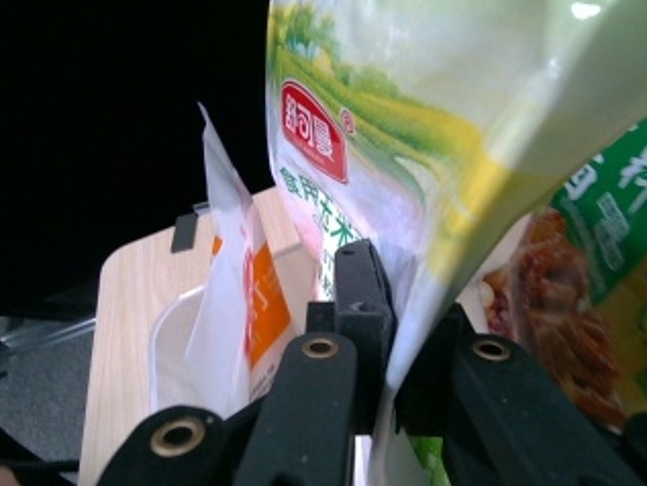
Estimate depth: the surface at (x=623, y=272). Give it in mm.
163 mm.
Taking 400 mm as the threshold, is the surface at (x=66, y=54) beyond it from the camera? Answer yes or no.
Yes.
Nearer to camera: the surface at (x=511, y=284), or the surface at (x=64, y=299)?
I'd say the surface at (x=511, y=284).
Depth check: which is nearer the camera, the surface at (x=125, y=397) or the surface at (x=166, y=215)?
It's the surface at (x=125, y=397).
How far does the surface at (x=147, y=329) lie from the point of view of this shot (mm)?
It's 365 mm away.
